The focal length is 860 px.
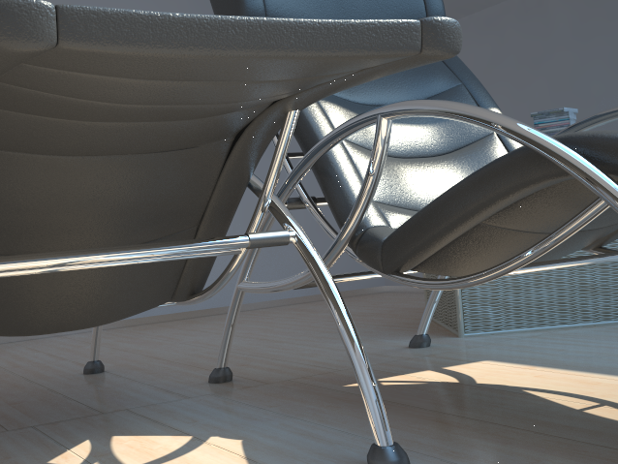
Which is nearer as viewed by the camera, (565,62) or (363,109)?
(363,109)

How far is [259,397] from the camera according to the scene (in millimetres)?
2261

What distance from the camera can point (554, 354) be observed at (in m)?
2.60

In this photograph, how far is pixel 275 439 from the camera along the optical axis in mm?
1780

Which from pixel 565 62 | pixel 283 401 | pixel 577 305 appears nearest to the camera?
pixel 283 401

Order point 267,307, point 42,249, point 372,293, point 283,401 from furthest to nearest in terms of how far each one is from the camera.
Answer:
point 372,293
point 267,307
point 283,401
point 42,249

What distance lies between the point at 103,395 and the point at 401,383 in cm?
87

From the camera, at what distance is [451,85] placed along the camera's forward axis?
2.53m

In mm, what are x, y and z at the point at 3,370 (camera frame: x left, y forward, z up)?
(1182, 3226, -535)

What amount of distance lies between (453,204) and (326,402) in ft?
2.28

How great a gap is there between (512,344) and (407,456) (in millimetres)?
1444

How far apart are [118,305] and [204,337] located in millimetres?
1922

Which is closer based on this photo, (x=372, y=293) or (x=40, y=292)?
(x=40, y=292)

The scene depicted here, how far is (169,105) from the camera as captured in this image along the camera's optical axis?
122 cm

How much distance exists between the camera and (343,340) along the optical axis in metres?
1.57

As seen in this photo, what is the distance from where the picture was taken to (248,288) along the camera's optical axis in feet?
7.66

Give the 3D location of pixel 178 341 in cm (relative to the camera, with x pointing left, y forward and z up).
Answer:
(57, 372, -48)

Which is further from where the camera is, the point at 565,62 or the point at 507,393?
the point at 565,62

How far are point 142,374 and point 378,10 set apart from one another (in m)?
1.39

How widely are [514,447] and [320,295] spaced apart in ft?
12.2

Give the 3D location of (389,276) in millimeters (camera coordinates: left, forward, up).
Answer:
(-177, 1904, -99)

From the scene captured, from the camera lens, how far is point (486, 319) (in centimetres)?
314

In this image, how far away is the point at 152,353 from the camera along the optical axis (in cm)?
339
